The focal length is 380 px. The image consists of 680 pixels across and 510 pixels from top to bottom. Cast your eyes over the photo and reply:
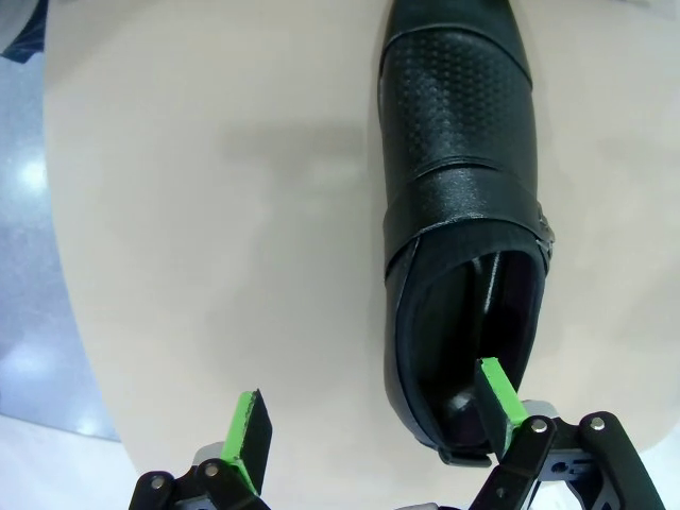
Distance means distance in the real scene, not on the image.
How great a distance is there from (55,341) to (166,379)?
1401 mm

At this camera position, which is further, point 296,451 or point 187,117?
point 296,451

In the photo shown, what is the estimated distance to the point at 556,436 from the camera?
0.281 feet

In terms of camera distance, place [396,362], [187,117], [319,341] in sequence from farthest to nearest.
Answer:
[319,341], [187,117], [396,362]

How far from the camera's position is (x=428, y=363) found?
166 mm

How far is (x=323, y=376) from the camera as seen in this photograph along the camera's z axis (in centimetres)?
25.9

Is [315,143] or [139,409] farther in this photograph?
[139,409]

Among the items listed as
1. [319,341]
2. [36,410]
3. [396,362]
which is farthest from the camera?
[36,410]

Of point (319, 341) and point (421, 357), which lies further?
point (319, 341)

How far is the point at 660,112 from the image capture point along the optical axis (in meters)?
0.20

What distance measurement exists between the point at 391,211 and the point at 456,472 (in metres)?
0.26

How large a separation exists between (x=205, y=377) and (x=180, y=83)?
0.20 m

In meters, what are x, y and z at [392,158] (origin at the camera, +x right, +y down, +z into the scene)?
(0.020, -0.052, 0.165)

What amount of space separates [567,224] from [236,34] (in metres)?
0.24

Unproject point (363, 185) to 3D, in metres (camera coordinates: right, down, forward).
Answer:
(0.009, -0.052, 0.215)

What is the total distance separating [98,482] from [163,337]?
1751 mm

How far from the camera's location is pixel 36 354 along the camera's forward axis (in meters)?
1.22

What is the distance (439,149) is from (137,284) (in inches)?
8.06

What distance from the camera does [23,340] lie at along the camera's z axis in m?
1.19

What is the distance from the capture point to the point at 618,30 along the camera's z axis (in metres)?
0.18

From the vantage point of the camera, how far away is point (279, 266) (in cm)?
23.1

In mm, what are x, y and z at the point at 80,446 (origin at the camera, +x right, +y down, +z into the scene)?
(-1218, 779, 1326)

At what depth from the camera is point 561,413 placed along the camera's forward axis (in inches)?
11.21
